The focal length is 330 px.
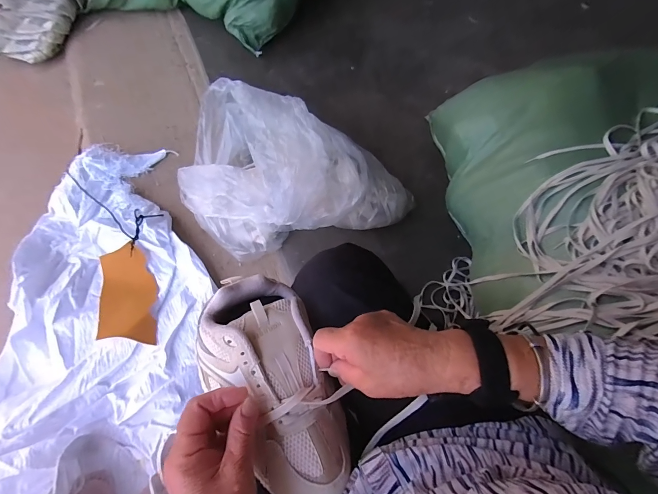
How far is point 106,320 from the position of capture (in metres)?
0.713

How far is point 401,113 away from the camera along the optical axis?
1.017 m

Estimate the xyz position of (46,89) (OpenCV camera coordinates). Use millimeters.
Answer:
(-935, -520, 1082)

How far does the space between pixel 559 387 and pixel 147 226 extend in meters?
0.797

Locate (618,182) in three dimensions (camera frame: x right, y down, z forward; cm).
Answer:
(45.6, -10.1, 51.6)

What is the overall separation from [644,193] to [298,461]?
0.603 m

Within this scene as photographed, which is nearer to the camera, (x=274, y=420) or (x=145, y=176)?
(x=274, y=420)

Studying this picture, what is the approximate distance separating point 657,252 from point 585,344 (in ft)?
1.123

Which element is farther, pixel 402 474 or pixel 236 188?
pixel 236 188

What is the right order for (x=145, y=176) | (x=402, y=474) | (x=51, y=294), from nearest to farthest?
(x=402, y=474) < (x=51, y=294) < (x=145, y=176)

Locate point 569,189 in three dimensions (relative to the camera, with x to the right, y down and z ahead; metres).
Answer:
(0.403, -0.097, 0.549)

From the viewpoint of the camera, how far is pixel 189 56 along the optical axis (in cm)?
110.5

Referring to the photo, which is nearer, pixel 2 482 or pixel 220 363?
pixel 220 363

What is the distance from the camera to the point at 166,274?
78.1 centimetres

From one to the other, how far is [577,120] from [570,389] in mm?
558

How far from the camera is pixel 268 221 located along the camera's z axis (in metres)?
0.720

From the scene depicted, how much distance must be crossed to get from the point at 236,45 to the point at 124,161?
494 mm

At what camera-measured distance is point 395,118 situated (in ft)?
3.335

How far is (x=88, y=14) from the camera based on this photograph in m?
1.143

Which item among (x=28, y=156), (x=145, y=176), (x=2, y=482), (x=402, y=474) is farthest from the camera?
(x=28, y=156)

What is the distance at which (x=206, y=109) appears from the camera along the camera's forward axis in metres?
0.770

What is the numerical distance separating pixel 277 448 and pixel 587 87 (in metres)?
0.778

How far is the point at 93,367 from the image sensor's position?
0.686 m
